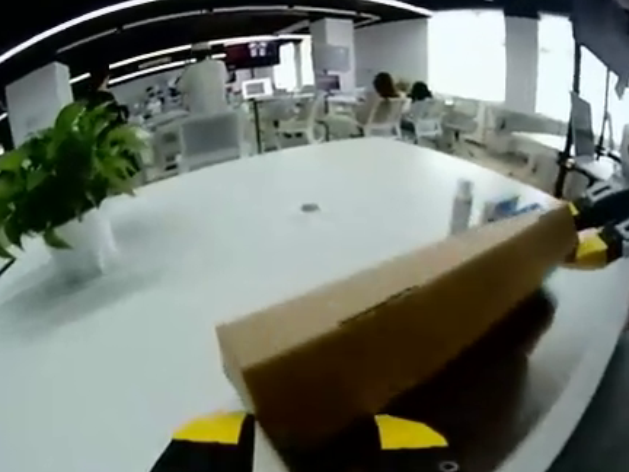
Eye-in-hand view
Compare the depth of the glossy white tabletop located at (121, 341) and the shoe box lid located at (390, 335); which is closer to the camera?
Looks like the shoe box lid.

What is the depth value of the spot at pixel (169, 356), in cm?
The depth is 32.1 centimeters.

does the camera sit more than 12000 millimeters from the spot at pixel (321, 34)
No

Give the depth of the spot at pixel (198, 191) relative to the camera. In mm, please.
Somewhere near 835 millimeters.

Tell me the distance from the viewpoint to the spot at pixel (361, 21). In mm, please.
Roughly 5205 millimeters from the viewpoint.

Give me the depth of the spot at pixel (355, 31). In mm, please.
It's about 5605 millimeters away.

